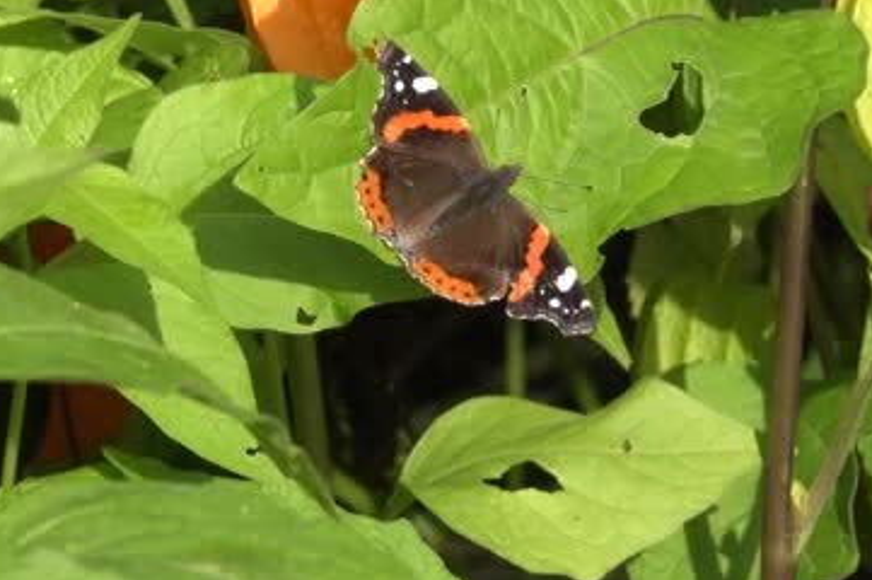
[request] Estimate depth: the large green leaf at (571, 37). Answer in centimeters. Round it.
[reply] The depth is 71 cm.
